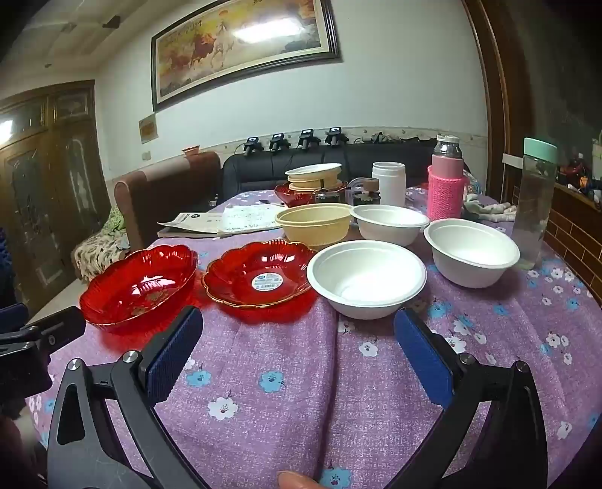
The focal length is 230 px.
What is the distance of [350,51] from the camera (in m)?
1.269

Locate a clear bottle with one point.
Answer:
[534,203]

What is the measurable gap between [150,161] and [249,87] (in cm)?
144.4

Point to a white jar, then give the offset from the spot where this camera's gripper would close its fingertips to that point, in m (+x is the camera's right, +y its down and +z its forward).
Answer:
(389, 182), offset (0.214, -0.182, 0.368)

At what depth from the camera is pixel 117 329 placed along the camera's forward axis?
0.192 m

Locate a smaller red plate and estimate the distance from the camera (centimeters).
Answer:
(260,277), 33.0 centimeters

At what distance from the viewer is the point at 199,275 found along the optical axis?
343 mm

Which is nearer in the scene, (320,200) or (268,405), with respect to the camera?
(268,405)

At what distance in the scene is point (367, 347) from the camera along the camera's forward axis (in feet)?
0.660

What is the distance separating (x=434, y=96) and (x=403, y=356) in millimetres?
1893

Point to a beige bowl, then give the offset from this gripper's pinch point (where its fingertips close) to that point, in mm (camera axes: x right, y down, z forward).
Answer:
(314,224), offset (24, -68, 214)

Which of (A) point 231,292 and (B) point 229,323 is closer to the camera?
(B) point 229,323

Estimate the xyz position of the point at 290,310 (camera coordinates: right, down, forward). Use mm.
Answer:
(-8, 75, 260)

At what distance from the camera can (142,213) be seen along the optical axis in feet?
3.859

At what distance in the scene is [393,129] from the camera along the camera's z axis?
4.831ft

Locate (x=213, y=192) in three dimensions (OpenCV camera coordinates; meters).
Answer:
(-0.682, -0.423, 1.751)

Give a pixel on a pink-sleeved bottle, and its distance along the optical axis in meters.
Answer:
[446, 184], 0.364 meters

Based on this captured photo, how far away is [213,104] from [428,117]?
1805mm

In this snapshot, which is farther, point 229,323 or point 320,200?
point 320,200

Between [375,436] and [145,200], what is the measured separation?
4.984 feet

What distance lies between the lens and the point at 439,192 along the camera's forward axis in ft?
1.254

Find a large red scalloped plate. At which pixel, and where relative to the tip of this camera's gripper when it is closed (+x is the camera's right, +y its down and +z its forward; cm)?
[141, 288], offset (-26.2, 3.6, 19.0)

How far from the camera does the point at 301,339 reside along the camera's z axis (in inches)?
8.68
